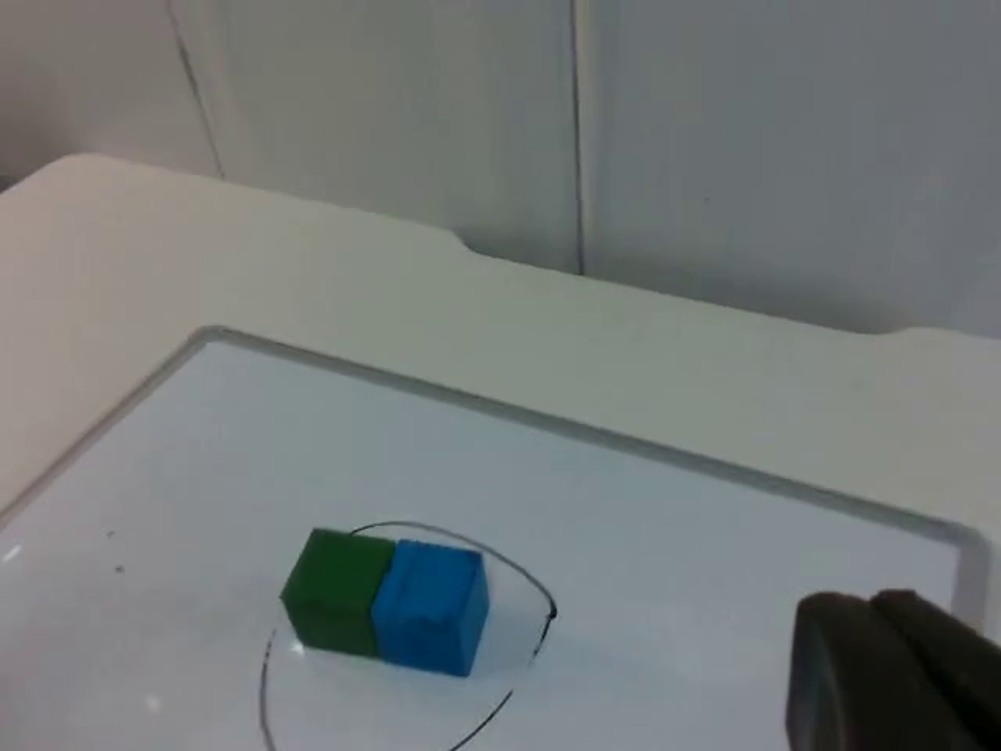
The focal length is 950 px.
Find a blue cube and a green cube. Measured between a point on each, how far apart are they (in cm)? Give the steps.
Blue cube: pixel (432, 601), depth ≈ 49.5 cm
Green cube: pixel (338, 571), depth ≈ 51.4 cm
Difference across the image ≈ 5.3 cm
Depth difference = 51.4 - 49.5 = 1.9 cm
Total distance = √(difference across the image² + depth difference²) = √(5.3² + 1.9²) = 5.6 cm
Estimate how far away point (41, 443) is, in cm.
69.2
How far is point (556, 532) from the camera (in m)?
0.598
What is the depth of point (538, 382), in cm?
71.6
